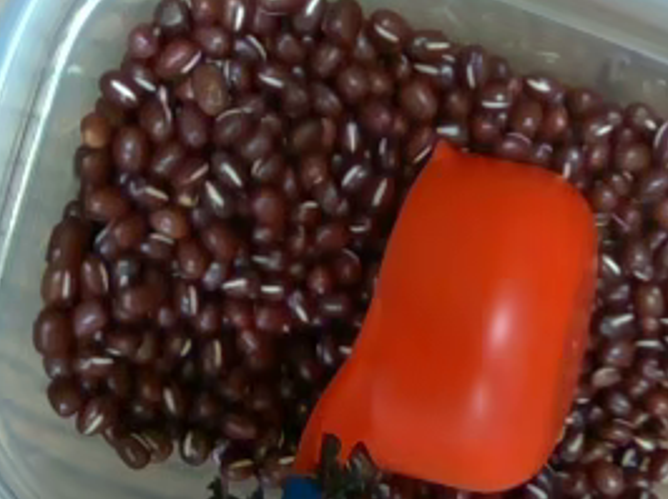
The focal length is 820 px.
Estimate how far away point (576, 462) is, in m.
0.17
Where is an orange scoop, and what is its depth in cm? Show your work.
Position in the image: (448, 397)
Opposite edges: (413, 474), (545, 171)
Size in the image = sqrt((545 - 413)^2 + (474 - 171)^2) = 331 px
True size: about 5.6 cm
Distance = focal length * true size / size in the image = 820 * 5.6 / 331 = 13.9 cm
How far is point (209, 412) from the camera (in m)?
0.15
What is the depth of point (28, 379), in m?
0.18
